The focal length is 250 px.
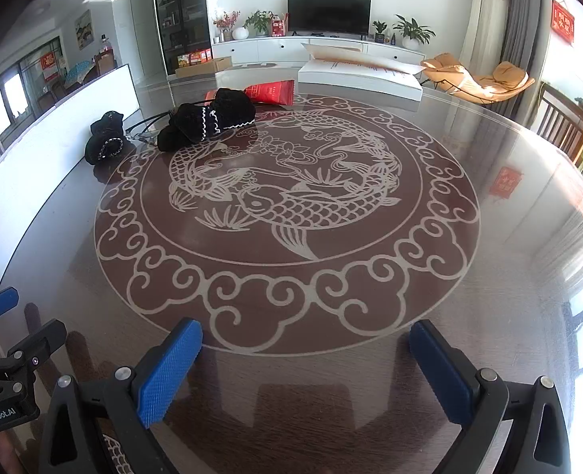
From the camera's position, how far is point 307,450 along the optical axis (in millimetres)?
77

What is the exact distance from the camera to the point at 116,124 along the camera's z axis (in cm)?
25.3

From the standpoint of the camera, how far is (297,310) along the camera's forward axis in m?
0.12

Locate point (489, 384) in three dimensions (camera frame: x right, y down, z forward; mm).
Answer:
(64, 47, 49)

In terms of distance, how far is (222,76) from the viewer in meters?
0.44

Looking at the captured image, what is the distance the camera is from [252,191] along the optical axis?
18.0 centimetres

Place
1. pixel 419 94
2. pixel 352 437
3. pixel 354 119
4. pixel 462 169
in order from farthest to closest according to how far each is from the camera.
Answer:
pixel 419 94 → pixel 354 119 → pixel 462 169 → pixel 352 437

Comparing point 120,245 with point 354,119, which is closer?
point 120,245

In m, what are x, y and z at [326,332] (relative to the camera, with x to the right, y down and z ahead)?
(0.017, 0.047, 0.113)

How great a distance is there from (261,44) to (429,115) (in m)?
2.80

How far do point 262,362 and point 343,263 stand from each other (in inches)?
2.77

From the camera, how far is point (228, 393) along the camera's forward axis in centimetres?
9.5

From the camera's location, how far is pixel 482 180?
190 millimetres

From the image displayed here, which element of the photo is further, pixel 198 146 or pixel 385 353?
pixel 198 146

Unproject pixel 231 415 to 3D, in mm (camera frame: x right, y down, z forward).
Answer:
(-29, 80, 88)

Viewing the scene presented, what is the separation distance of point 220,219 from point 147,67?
4935 millimetres

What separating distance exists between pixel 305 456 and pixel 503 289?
0.16 meters

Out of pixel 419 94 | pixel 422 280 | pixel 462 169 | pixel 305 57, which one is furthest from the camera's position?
pixel 305 57

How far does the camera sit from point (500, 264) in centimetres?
12.9

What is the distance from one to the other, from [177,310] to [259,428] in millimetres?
76

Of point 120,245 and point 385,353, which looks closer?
point 385,353

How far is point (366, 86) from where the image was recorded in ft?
1.10

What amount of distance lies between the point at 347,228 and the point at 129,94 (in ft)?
1.53
